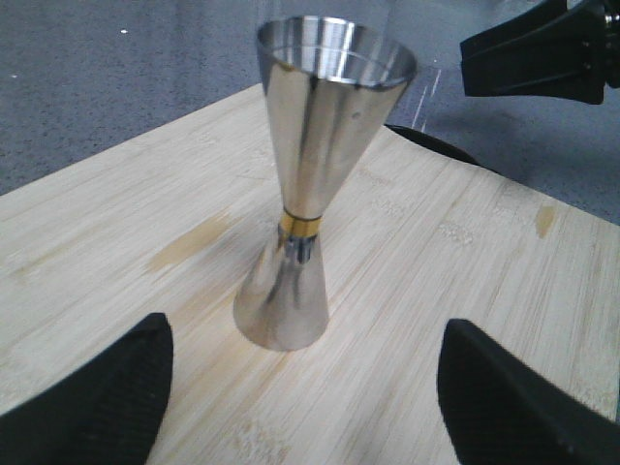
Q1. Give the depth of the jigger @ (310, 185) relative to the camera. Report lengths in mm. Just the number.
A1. 149

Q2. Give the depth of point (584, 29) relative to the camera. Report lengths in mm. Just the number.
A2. 245

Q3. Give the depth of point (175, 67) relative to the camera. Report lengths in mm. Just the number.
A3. 416

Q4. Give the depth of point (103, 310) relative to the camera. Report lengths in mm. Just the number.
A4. 191

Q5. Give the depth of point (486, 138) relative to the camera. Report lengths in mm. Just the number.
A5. 414

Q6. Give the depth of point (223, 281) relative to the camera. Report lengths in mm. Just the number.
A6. 213

